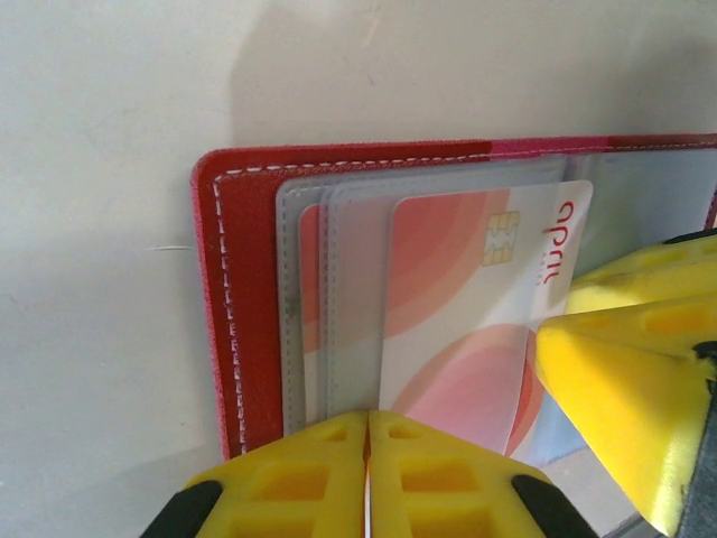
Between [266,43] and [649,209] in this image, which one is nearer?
[266,43]

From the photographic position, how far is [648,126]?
0.120 meters

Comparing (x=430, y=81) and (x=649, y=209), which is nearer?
(x=430, y=81)

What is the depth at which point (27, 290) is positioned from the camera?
63 millimetres

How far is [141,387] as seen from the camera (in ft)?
0.247

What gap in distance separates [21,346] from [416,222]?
0.067 m

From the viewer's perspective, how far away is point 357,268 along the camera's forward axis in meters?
0.081

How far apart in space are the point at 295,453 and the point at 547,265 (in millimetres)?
73

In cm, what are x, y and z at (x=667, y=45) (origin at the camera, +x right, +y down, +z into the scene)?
(8.0, -5.8, 11.3)

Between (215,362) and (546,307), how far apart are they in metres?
0.081

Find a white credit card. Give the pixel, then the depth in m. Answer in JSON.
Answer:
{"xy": [471, 291], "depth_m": 0.097}

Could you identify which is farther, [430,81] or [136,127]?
[430,81]

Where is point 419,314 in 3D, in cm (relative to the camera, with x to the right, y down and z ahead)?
(1.3, 1.0, 9.2)

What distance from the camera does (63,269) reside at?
6.4 centimetres

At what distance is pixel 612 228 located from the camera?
121mm

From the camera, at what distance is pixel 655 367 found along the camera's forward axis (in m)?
0.072

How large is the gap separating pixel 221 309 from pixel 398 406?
0.046m

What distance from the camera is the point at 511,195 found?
0.308 ft
